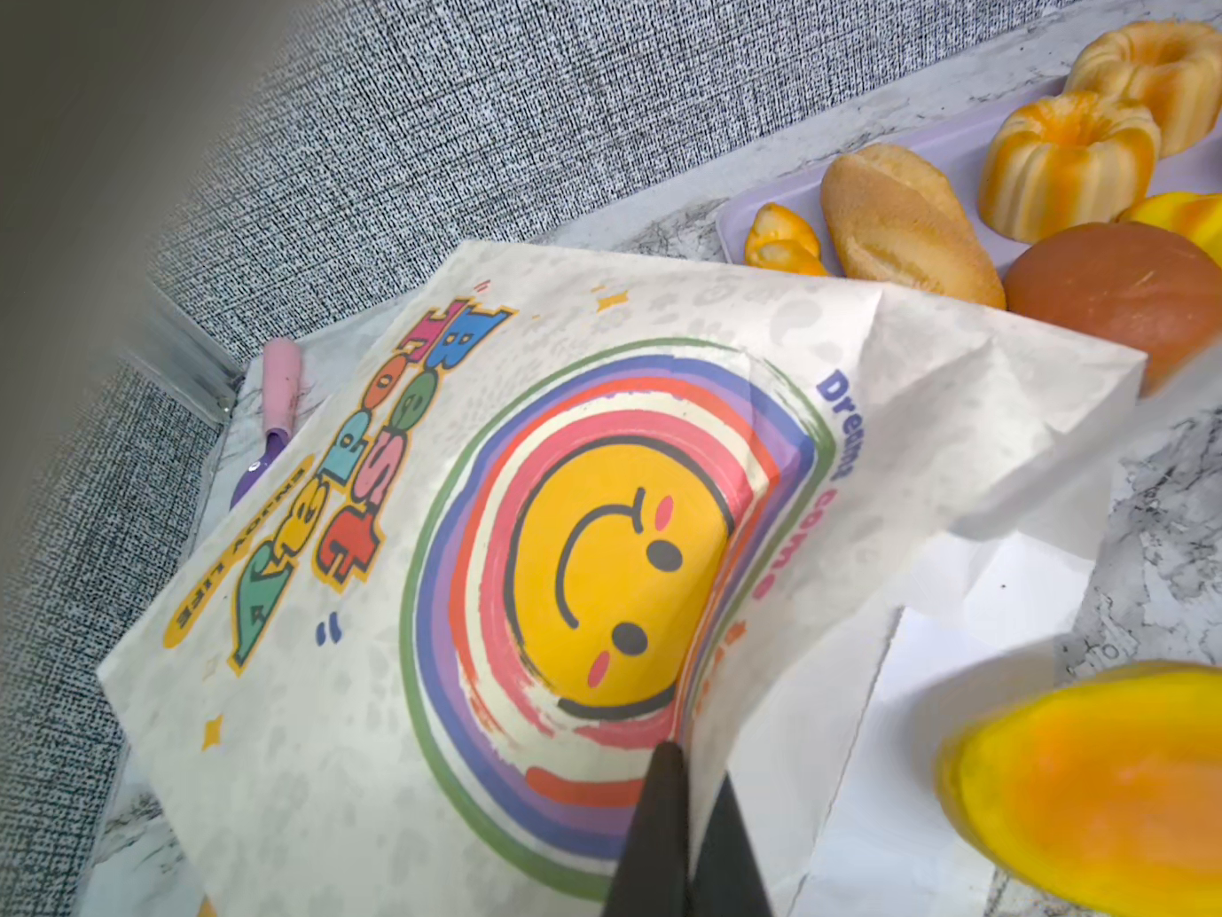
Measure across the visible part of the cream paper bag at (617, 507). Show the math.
Actual size: about 19.3 cm
Edge pixels: (218, 913), (842, 280)
Size in the image = sqrt((842 - 218)^2 + (913 - 280)^2) = 889 px
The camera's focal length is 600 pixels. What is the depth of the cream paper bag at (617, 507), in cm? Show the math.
Depth = focal length * actual size / size in the image = 600 * 19.3 / 889 = 13.0 cm
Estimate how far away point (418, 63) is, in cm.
46.0
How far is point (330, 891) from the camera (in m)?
0.123
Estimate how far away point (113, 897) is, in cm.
27.7
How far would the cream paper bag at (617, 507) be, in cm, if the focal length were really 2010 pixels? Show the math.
Depth = focal length * actual size / size in the image = 2010 * 19.3 / 889 = 43.6 cm
